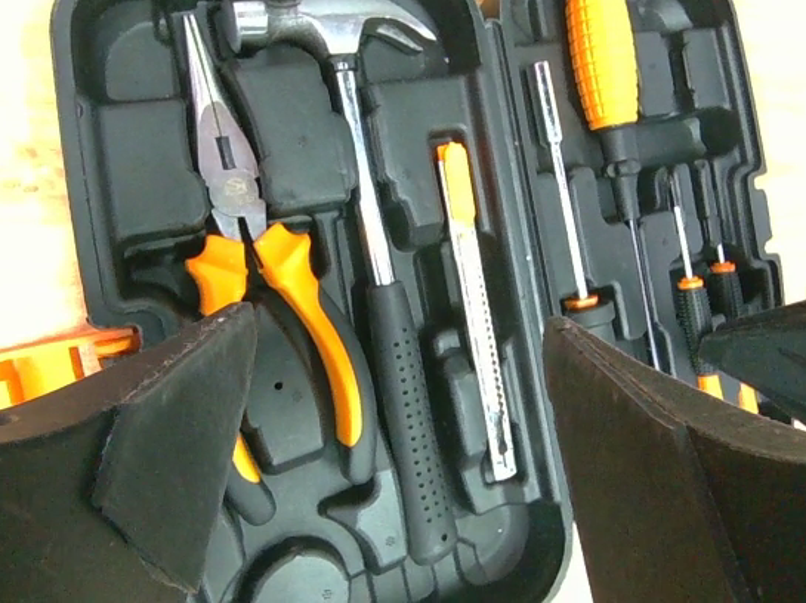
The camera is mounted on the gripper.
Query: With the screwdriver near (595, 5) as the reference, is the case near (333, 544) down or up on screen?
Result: down
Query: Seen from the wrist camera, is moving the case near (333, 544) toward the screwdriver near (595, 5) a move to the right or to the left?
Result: right
